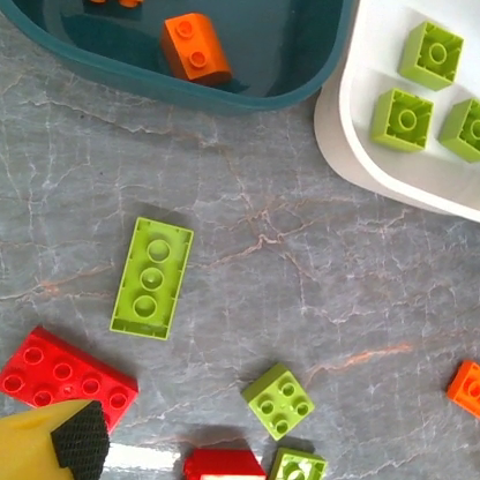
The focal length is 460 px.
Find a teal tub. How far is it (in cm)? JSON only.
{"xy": [280, 25], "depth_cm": 28.0}
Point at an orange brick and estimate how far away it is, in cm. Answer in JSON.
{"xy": [473, 389], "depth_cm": 33.8}
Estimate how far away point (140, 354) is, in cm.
26.3
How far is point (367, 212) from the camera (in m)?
0.310
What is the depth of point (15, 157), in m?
0.237
